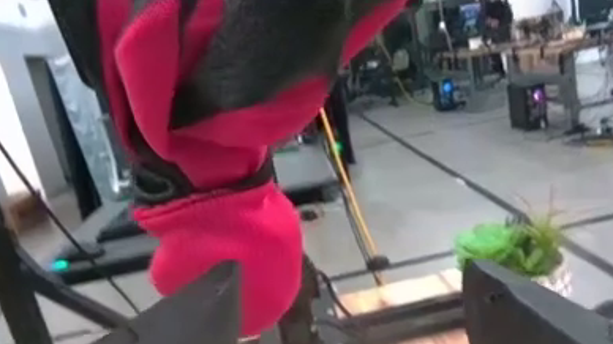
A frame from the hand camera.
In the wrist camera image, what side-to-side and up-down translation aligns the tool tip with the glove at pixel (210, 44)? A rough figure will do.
3 cm to the left; 5 cm up.

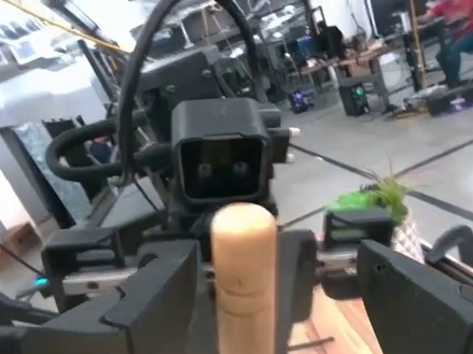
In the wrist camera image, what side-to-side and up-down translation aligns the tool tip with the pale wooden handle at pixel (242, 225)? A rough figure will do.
1 cm to the left; 2 cm up.

